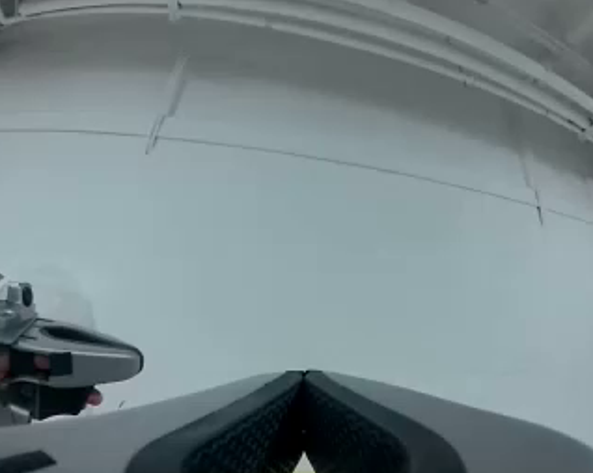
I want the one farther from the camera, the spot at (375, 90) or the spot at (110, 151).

The spot at (375, 90).

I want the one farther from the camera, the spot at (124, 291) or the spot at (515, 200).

The spot at (515, 200).

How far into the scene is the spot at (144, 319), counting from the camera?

1.08 m.

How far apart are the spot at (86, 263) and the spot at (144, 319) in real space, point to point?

0.37 m.

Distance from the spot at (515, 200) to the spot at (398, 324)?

1.21 m.

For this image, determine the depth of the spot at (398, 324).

1.21 m.

